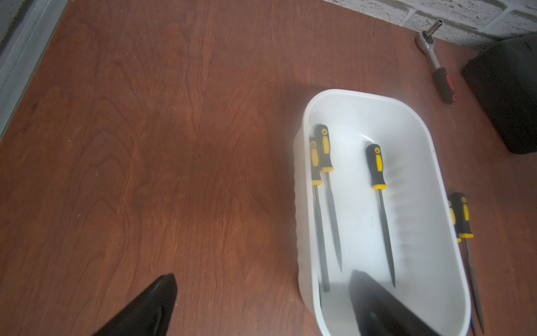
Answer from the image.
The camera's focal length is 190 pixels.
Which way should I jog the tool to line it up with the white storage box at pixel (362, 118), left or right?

Looks like right.

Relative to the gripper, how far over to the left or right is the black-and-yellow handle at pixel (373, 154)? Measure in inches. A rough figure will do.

Looks like 6 in to the right.

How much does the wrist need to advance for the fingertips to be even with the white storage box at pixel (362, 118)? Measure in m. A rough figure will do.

0.22 m from the fingertips.

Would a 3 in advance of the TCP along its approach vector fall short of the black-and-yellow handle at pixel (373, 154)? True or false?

true

